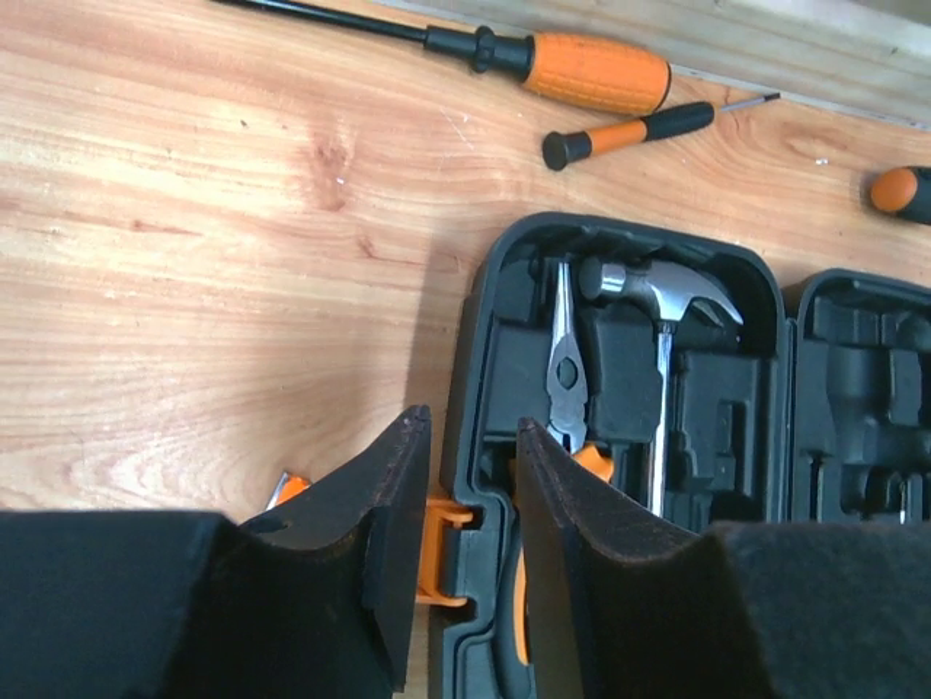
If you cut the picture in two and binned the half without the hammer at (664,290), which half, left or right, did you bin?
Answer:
left
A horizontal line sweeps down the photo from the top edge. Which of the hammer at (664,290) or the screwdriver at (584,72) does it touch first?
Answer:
the screwdriver
